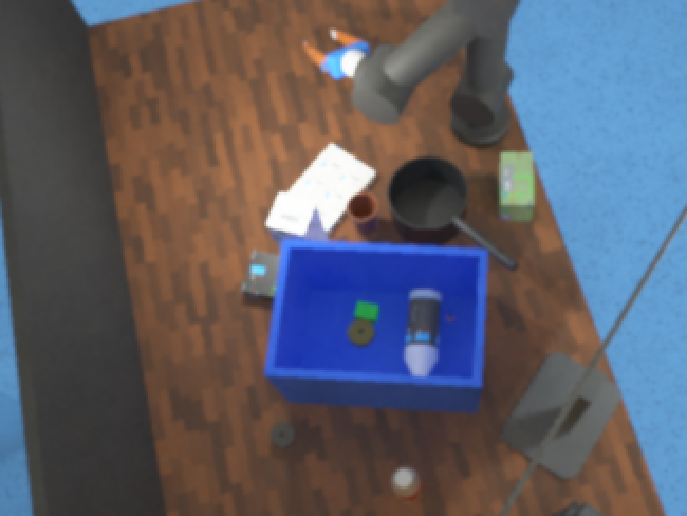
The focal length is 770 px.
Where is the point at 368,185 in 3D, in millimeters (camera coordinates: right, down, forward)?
(59, -161, 1736)

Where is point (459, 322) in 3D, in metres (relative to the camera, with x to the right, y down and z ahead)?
(0.241, 0.133, 1.577)

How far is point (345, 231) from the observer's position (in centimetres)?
169.9

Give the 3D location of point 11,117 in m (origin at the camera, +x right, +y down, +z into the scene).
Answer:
(-0.542, -0.229, 1.374)

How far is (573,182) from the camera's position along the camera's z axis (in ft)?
8.636

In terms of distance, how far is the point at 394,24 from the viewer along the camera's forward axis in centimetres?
190.2

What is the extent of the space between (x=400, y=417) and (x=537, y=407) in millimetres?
275

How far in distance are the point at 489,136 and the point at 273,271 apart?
1.830 ft

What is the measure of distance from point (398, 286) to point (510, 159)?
36.5cm

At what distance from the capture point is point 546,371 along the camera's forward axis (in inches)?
59.20

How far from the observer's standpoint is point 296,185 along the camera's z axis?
1735mm

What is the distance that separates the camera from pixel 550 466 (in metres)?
1.428

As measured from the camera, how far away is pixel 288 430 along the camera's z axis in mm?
1527

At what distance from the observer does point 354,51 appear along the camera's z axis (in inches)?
64.51

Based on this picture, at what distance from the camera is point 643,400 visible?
230.1 cm

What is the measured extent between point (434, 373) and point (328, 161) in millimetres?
535
